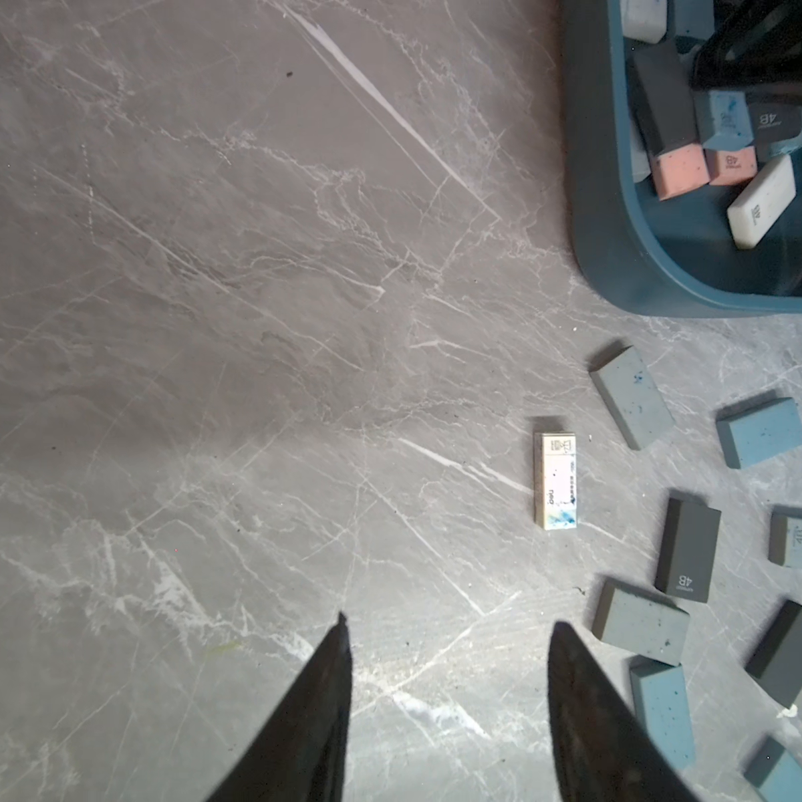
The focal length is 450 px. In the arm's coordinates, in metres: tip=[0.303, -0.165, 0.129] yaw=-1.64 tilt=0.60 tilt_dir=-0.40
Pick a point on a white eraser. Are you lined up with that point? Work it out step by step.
White eraser: pixel (557, 481)
Where the gripper would land, going straight down: (398, 536)
Error right in the picture ~ 0.073 m
Error up in the picture ~ 0.023 m
Picture right, in the arm's axes = (cos(yaw), sin(yaw)) = (cos(-1.64), sin(-1.64)) = (-0.069, -0.998)
Picture up, in the arm's axes = (-sin(yaw), cos(yaw)) = (0.998, -0.069)
Move = error right * picture right + error up * picture up = 0.073 * (-0.069, -0.998) + 0.023 * (0.998, -0.069) = (0.018, -0.074) m
Target = tip + move = (0.303, -0.165) + (0.018, -0.074) = (0.321, -0.239) m
Length of the move = sqrt(0.018**2 + (-0.074)**2) = 0.076 m
Lined up (within 0.02 m)? 0.076 >= 0.02, so no
